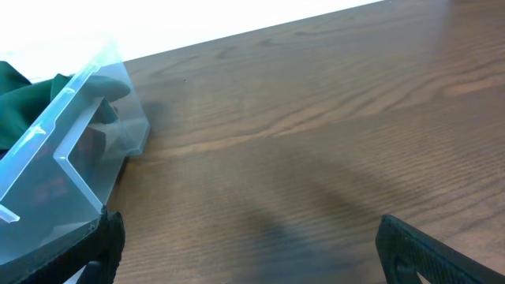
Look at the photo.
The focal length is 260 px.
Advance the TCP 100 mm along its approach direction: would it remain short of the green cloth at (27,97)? yes
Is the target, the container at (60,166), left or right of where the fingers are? left
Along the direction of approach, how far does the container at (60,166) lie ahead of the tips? 4.2 in
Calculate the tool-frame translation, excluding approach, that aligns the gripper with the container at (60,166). left 6.1 in; down 1.3 in
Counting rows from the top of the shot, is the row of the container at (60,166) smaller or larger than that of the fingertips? smaller
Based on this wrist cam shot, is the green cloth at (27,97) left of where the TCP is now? yes
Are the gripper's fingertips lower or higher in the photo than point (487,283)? higher
